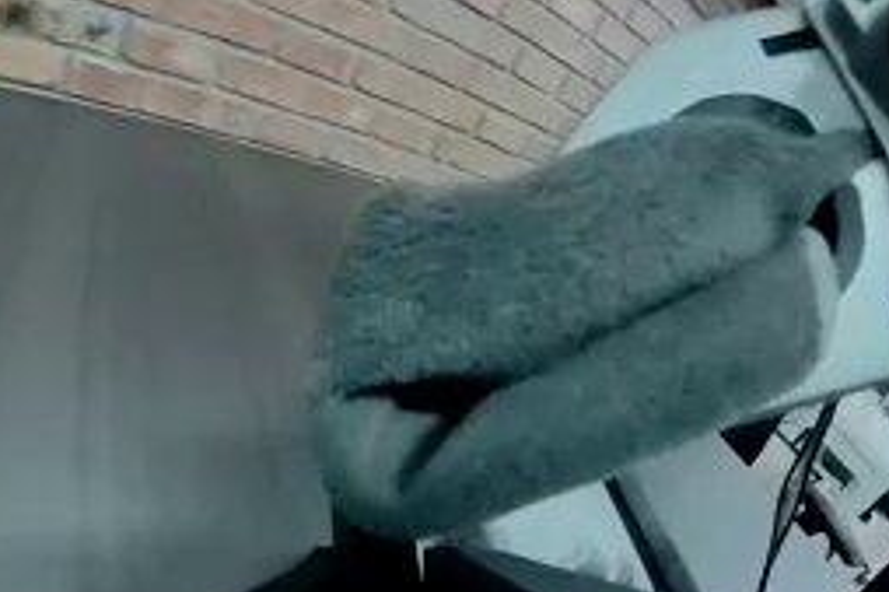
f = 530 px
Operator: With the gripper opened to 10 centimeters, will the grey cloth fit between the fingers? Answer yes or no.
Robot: Yes.
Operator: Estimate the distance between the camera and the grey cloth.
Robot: 8.9 centimeters.
